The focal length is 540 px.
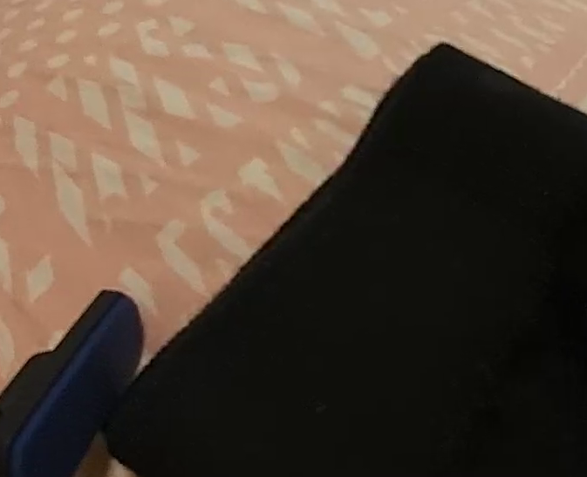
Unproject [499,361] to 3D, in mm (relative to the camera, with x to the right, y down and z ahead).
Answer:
(38, 24, 94)

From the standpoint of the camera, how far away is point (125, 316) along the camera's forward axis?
107mm

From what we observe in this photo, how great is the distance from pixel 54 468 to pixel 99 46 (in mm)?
155

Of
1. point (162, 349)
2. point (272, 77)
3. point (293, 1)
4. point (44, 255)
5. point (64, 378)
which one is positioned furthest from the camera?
point (293, 1)

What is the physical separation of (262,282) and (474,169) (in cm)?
5.1

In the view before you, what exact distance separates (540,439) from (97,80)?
16.6 centimetres

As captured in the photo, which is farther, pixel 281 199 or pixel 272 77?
pixel 272 77

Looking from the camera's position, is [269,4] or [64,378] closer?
[64,378]

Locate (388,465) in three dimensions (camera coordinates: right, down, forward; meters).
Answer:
(0.015, 0.040, 0.086)

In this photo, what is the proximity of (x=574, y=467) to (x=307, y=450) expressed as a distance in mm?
48

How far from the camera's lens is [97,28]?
0.19 metres

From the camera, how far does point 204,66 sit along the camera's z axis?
6.58 inches

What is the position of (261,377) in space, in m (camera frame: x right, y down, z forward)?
(-0.006, 0.026, 0.097)

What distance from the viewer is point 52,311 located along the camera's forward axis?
12.1 cm

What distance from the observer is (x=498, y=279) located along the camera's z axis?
10.0cm

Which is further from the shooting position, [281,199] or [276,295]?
[281,199]

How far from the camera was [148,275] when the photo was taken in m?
0.12

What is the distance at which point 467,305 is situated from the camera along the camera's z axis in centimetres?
9.9

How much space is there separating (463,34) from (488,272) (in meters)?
0.10

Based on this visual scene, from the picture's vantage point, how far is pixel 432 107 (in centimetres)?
11.7

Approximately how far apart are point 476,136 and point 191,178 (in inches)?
2.89

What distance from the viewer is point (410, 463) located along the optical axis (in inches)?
3.38

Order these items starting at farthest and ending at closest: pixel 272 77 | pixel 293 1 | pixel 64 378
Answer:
pixel 293 1
pixel 272 77
pixel 64 378
